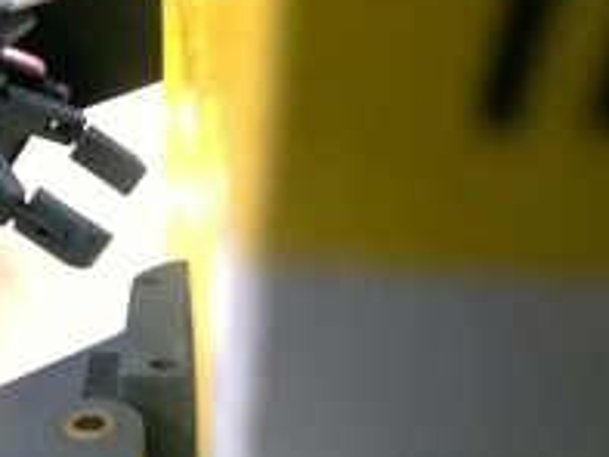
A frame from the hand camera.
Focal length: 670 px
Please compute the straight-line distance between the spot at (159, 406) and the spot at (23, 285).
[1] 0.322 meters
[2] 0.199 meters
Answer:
[1] 0.322 meters
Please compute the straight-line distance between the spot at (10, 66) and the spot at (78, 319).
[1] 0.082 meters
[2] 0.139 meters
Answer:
[2] 0.139 meters
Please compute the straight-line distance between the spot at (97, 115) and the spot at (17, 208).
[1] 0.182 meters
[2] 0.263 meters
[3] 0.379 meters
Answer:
[2] 0.263 meters
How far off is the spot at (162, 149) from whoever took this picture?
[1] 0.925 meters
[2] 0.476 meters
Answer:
[2] 0.476 meters
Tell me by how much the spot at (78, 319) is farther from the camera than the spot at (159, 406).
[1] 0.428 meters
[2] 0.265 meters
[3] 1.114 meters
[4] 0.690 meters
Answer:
[2] 0.265 meters
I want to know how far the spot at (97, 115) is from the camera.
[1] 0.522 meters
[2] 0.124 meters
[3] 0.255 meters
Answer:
[1] 0.522 meters
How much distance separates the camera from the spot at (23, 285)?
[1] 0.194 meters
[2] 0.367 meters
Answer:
[2] 0.367 meters
